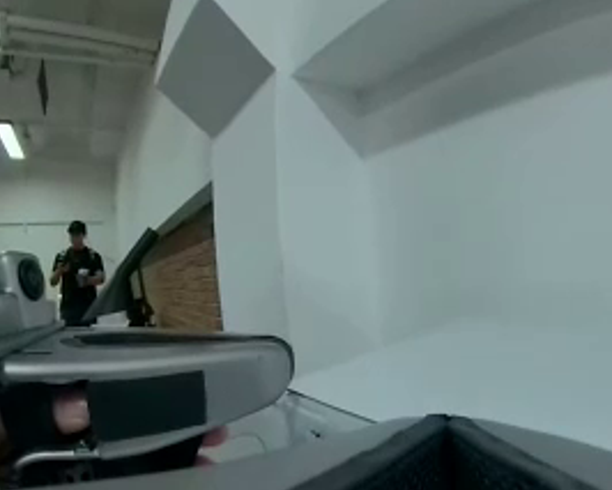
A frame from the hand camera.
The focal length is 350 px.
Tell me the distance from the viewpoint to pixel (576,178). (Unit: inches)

I'd estimate 13.4 in.

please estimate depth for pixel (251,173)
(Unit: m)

Estimated at 0.722 m.

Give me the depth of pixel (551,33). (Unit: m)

Looks like 0.353 m.

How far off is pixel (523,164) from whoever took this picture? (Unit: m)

0.405 m or so.

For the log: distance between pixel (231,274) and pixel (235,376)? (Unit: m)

The distance is about 0.699 m.

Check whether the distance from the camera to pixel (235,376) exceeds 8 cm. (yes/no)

Yes

